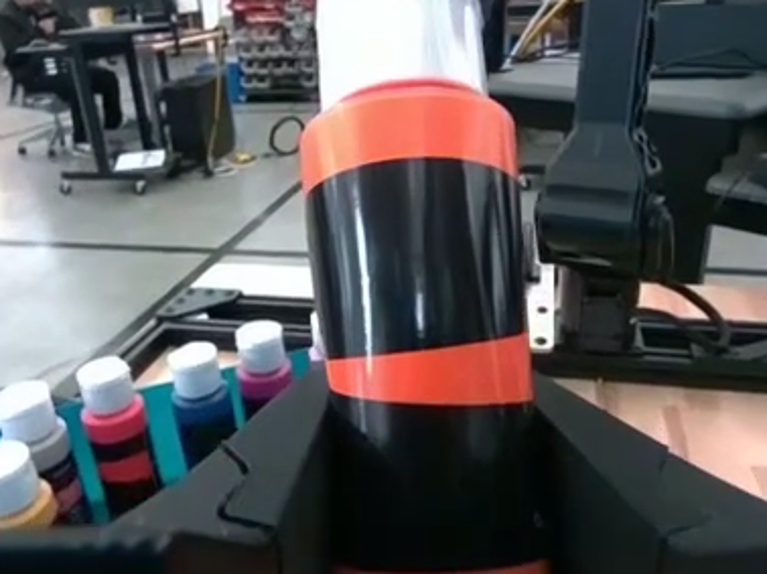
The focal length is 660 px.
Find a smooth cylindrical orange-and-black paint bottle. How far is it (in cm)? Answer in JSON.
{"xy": [406, 142], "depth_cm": 8.8}
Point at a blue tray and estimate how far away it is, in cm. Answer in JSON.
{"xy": [163, 428], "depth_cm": 40.7}
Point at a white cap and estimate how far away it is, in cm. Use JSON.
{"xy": [1, 477], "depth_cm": 28.2}
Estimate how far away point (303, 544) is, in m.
0.07
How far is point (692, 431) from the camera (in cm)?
43.3
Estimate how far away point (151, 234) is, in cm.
333.3
